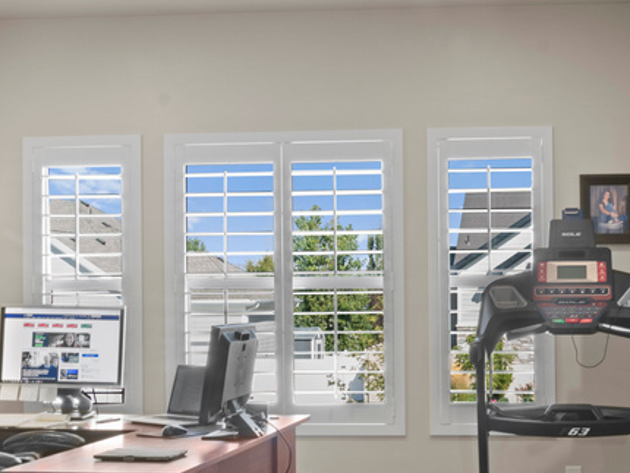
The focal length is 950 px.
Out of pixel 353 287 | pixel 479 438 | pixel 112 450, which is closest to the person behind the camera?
pixel 112 450

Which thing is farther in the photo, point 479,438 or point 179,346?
point 179,346

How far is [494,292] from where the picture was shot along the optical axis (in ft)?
13.5

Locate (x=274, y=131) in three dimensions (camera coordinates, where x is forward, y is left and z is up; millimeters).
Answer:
(5031, 191, 536)

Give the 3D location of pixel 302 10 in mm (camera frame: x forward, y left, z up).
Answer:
(5036, 46, 1151)

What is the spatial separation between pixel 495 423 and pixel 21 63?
126 inches

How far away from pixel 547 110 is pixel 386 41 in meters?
0.90

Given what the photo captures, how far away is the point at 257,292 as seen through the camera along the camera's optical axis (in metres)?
4.98

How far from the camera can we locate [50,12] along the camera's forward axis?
526 cm

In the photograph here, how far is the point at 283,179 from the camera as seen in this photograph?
4.99 metres

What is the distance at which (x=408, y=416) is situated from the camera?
4.77 m

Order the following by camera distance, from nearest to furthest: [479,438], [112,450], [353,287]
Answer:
[112,450], [479,438], [353,287]

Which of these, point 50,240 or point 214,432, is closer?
point 214,432

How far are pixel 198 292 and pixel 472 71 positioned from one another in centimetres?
181

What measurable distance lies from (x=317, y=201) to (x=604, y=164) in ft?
4.83

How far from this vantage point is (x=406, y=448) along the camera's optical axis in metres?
4.76

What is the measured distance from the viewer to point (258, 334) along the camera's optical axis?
16.3ft

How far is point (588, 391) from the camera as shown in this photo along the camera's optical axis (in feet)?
15.1

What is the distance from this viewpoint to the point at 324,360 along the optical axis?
4.90 metres

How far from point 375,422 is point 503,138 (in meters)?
1.59

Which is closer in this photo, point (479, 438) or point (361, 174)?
point (479, 438)

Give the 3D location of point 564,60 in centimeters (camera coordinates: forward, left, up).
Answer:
(471, -126, 89)

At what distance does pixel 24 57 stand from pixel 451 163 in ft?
7.66
